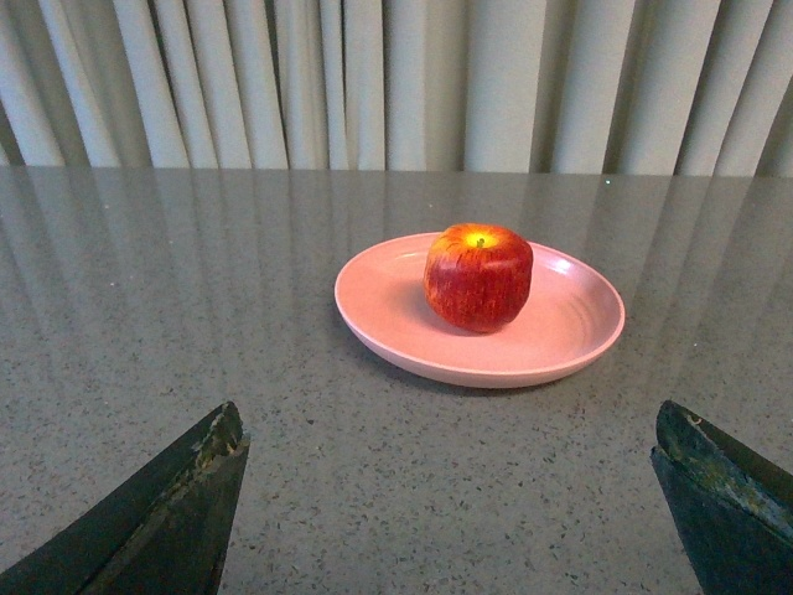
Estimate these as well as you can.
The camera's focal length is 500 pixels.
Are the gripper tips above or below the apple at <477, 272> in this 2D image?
In the 2D image, the gripper tips are below the apple at <477, 272>.

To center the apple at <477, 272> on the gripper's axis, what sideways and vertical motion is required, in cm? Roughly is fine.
Move the gripper 4 centimetres right and 6 centimetres down.

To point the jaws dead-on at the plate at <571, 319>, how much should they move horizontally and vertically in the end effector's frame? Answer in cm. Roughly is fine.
You'd move 12 centimetres right and 11 centimetres down.

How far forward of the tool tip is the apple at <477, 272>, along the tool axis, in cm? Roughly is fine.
19 centimetres from the fingertips.

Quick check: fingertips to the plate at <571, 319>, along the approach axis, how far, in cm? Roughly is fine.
About 22 centimetres.

